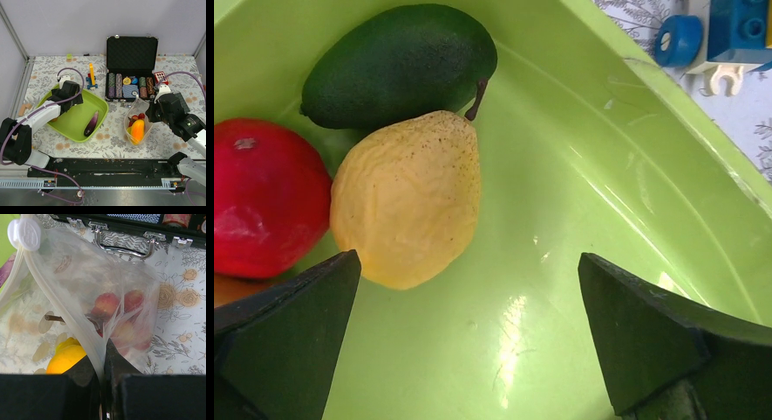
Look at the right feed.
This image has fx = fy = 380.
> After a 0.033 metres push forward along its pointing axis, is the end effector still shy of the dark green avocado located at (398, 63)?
Yes
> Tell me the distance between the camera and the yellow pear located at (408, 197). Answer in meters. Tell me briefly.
Depth: 0.154 metres.
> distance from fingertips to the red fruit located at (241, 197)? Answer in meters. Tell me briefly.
roughly 0.095 metres
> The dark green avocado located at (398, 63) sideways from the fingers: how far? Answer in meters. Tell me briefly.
About 0.032 metres to the left.
